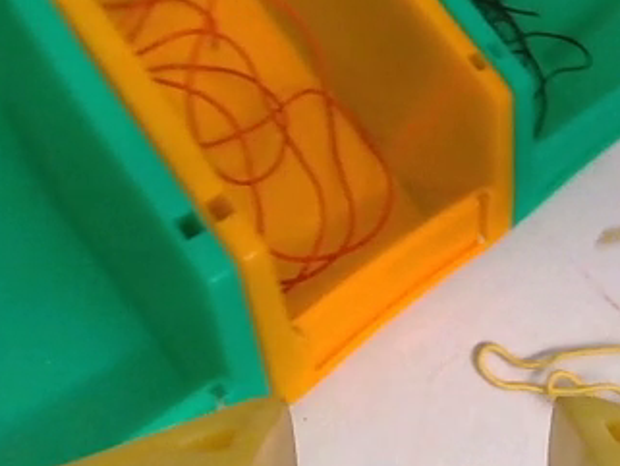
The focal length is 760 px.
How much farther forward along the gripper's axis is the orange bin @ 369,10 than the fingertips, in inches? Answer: 8.7
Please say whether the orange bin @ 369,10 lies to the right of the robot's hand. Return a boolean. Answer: False
